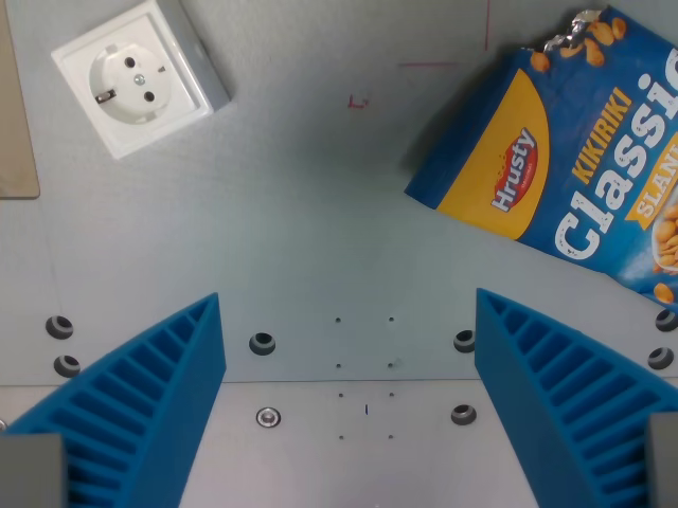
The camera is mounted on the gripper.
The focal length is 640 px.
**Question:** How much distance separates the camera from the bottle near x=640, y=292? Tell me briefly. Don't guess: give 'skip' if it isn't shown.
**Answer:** skip

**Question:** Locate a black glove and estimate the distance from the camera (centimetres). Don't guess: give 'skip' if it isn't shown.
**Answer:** skip

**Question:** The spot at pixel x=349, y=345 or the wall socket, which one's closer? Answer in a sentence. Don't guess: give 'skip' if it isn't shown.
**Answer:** Between the wall socket and the spot at pixel x=349, y=345, the one that comes first in depth is the wall socket.

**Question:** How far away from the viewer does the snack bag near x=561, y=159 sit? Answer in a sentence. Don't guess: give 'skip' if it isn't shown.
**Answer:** The estimated depth of the snack bag near x=561, y=159 from the camera is 35.9 cm.

